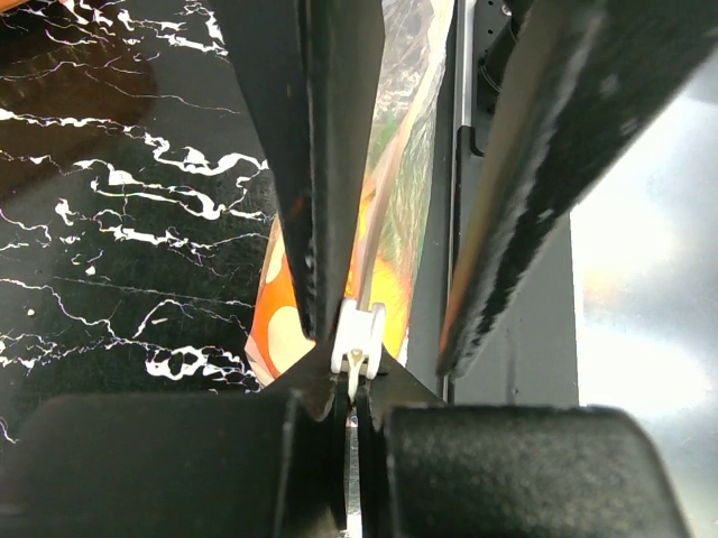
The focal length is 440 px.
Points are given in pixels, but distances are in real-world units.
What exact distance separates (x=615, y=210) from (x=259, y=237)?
36.7cm

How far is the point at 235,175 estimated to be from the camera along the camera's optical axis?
0.377 meters

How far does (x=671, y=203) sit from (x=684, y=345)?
157 millimetres

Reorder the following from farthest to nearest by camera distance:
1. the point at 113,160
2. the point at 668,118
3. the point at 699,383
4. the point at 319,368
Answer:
the point at 668,118 → the point at 699,383 → the point at 113,160 → the point at 319,368

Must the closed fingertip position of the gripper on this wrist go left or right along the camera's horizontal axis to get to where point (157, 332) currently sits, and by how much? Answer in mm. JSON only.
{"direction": "left", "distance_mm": 153}

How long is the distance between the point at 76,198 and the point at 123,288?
83mm

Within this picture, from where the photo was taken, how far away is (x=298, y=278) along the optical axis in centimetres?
7.8

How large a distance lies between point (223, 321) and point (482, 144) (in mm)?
297

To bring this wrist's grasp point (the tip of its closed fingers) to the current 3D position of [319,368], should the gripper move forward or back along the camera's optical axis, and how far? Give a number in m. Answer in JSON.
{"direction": "back", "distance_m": 0.049}

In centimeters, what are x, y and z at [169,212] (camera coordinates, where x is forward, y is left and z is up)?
(35.7, 15.6, 5.0)

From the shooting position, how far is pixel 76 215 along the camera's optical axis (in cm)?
34.0

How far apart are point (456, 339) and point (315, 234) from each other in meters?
0.031

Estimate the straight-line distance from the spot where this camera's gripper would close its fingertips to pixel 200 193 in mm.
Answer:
269

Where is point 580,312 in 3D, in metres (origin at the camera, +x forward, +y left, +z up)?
(0.412, -0.208, -0.037)

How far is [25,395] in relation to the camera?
30.3 centimetres

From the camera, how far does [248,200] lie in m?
0.374

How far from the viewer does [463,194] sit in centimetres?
42.1

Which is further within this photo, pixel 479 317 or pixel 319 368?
pixel 319 368

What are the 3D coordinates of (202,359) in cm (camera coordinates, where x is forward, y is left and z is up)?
(33.4, 12.1, -6.6)

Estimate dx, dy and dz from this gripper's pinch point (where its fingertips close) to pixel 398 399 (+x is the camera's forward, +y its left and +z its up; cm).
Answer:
(-6.6, -0.9, -0.5)

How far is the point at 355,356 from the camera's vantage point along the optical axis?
0.099 m

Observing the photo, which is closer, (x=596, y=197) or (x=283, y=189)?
(x=283, y=189)

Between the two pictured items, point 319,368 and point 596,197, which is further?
point 596,197

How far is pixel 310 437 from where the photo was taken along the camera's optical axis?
1.73 inches

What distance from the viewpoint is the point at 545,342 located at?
39.7 centimetres

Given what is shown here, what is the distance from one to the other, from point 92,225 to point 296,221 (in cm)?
33.9

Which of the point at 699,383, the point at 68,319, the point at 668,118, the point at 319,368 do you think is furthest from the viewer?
the point at 668,118
